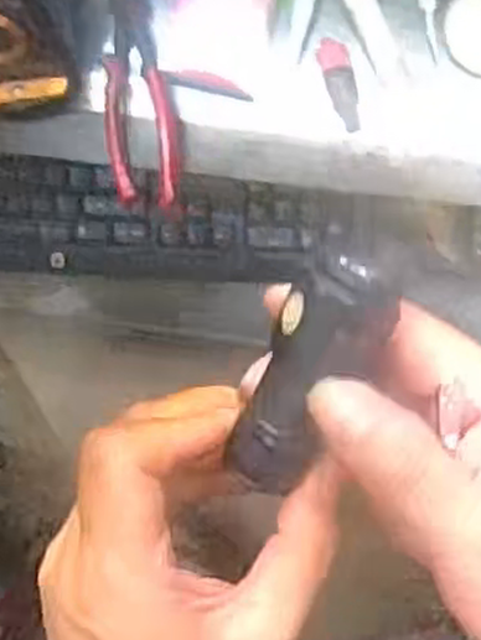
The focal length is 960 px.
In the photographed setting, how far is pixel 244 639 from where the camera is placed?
11.96 inches

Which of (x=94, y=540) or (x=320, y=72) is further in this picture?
(x=320, y=72)

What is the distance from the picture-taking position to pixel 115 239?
2.349ft

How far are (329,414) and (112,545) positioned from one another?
0.073 m

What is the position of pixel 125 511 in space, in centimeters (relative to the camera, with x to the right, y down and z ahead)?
(-3.3, 5.5, 28.0)

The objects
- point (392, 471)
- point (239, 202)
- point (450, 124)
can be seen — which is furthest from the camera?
point (239, 202)

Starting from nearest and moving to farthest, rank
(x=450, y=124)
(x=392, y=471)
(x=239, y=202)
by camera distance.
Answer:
(x=392, y=471), (x=450, y=124), (x=239, y=202)

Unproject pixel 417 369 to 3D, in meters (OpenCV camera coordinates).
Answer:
(0.055, 0.015, 0.296)

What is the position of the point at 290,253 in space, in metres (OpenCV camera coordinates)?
(0.037, -0.049, 0.701)

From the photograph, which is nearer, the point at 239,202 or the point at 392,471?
the point at 392,471

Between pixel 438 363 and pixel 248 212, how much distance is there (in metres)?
0.419

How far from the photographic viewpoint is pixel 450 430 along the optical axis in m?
0.299

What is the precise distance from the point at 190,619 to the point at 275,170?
0.338 metres

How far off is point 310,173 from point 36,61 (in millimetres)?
176

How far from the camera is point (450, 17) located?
0.555m

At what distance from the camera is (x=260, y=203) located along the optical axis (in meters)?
0.696

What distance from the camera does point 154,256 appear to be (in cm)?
71.3

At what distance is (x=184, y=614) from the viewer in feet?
0.964

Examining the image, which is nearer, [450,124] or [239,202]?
[450,124]

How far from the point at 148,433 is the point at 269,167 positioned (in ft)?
1.045

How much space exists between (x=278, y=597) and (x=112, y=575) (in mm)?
56

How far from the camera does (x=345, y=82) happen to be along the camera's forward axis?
57.2cm

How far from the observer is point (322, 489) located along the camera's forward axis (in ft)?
1.027
